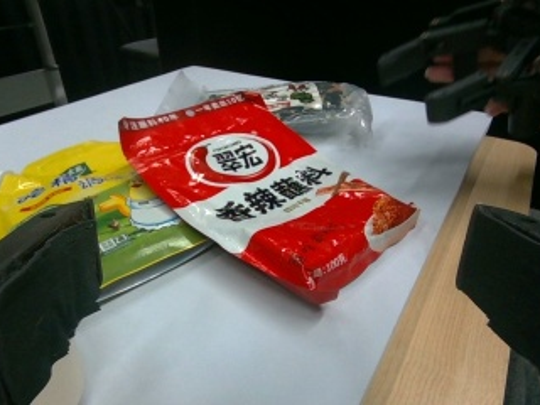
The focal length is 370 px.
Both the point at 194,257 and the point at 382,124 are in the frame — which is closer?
the point at 194,257

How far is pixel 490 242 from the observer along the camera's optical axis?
0.08 m

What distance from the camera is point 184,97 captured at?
475 millimetres

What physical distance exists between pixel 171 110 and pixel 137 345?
0.33 m

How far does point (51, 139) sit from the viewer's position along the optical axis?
40.1 cm

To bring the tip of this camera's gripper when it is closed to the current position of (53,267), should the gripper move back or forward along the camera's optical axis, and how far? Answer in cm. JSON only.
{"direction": "back", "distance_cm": 4.7}

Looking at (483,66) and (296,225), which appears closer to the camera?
(296,225)

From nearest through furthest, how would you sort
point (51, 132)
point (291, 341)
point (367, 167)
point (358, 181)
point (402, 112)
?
point (291, 341) < point (358, 181) < point (367, 167) < point (51, 132) < point (402, 112)

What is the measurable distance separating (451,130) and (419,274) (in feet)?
0.83

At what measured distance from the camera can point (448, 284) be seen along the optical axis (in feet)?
0.85

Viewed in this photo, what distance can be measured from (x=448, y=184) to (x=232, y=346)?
245 mm

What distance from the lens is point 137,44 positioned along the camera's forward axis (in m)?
1.71

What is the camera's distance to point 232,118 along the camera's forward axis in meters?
0.34

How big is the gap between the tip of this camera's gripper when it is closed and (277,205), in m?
0.15

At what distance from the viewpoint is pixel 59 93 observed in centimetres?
159.5

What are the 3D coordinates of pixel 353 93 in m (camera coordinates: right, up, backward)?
(0.096, 0.126, -0.431)

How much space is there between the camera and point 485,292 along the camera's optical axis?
0.08 meters

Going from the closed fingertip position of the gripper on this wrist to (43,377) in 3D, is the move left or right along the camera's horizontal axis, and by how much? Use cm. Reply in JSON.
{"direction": "left", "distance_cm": 4.4}

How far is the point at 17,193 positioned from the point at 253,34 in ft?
3.25

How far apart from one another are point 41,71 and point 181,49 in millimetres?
711

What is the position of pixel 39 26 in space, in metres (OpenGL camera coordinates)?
(-0.941, 0.722, -1.416)

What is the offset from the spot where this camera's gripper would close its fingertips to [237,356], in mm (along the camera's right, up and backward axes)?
(-19, -72, -71)

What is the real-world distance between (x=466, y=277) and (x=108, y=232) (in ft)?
0.67

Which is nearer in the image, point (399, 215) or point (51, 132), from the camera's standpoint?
point (399, 215)

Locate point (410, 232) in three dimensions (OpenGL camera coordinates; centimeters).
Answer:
(10.2, -2.2, -27.5)

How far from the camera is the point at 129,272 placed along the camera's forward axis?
0.21 metres

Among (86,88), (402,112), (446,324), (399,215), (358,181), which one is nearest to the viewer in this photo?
(446,324)
